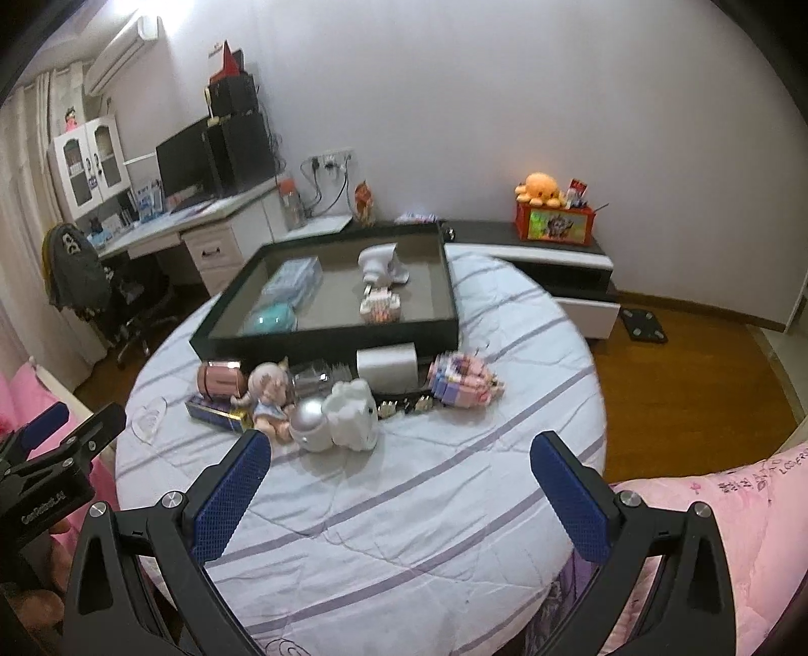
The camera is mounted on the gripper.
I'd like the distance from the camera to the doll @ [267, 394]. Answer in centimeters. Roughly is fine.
Depth: 24 cm.
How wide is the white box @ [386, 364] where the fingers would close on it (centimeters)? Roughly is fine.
Around 5 cm across.
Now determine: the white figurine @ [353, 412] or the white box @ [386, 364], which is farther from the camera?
The white box, I'd say.
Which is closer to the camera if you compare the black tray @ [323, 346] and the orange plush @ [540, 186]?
The nearer one is the black tray.
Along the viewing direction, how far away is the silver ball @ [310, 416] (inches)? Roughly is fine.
That's 9 in.
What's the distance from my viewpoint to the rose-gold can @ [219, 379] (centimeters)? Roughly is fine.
I'd say 26 cm.
